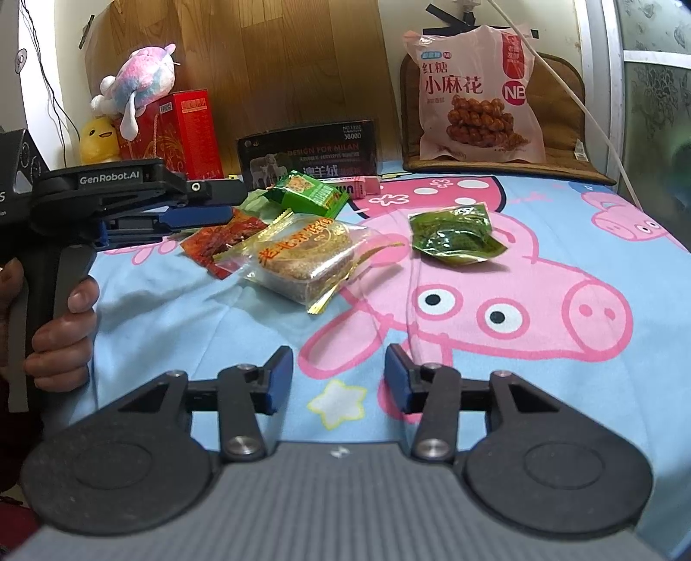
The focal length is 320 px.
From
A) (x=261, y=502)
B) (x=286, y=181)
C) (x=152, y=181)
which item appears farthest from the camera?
(x=286, y=181)

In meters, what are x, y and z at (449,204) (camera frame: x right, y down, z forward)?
(0.117, -0.075, 0.312)

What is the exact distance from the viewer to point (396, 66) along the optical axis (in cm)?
48.5

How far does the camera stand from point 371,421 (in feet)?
0.440

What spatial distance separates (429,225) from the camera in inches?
10.05

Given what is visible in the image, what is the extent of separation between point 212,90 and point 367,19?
1.106 ft

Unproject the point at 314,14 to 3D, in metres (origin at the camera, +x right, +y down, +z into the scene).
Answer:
(-0.038, -0.472, 0.434)

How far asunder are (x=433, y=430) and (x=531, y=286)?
0.169m

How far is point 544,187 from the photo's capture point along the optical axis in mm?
341

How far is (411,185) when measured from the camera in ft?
1.257

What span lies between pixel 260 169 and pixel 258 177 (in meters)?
0.012

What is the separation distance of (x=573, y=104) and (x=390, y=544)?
2.316 feet

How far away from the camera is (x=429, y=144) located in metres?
0.492

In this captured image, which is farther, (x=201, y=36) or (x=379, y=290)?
(x=201, y=36)

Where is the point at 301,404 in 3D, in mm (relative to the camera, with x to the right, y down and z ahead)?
(-16, 61, 146)

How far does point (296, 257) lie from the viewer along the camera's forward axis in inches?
8.10

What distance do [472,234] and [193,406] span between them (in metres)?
0.214

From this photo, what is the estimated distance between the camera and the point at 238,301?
0.221 meters

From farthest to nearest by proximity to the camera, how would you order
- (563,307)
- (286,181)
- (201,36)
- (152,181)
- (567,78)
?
1. (201,36)
2. (567,78)
3. (286,181)
4. (563,307)
5. (152,181)

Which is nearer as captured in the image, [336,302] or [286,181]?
[336,302]

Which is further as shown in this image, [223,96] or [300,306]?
[223,96]

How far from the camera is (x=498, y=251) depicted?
0.210 metres
